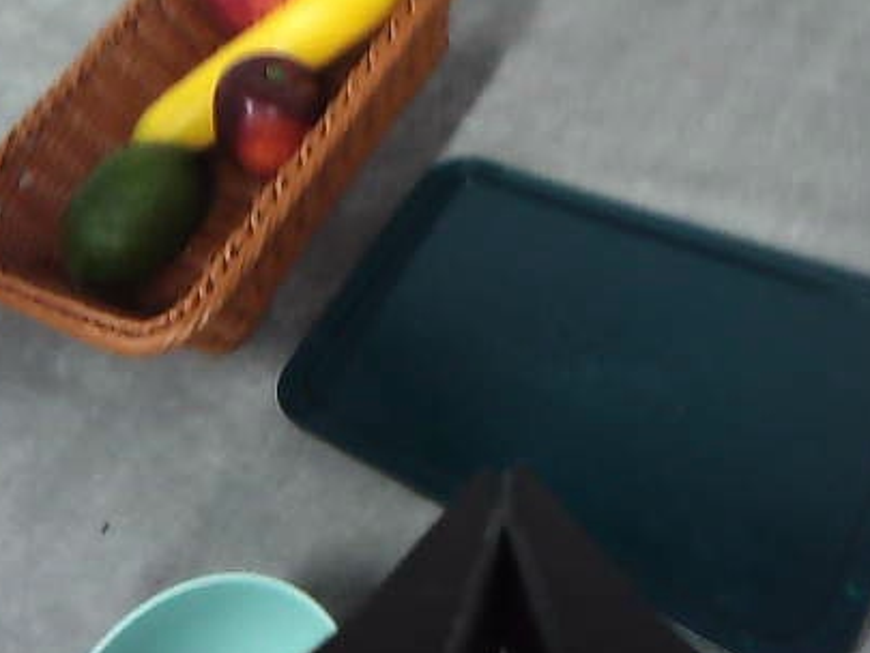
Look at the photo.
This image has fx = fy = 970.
[request] What should the robot do to move the dark tray @ <636, 396> to where the dark maroon fruit @ <269, 110> is? Give the distances along the camera's left/right, up/down and forward/back. (in inches) Roughly is fine. Use signs: + is right and down and forward. Answer in JSON.
[reply] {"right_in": -7, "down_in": -5, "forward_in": 3}
[request] Based on the image, should the gripper go right or left to steer clear of the long yellow banana @ <276, 41>? Answer in JSON.
[reply] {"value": "right"}
[request] On screen, relative to the dark tray @ <636, 396>, is the long yellow banana @ <276, 41> up or down? Answer in JSON.
[reply] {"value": "up"}
[request] Would the fingertips undershoot the long yellow banana @ <276, 41> if the gripper advanced 8 in? Answer in JSON.
[reply] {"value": true}
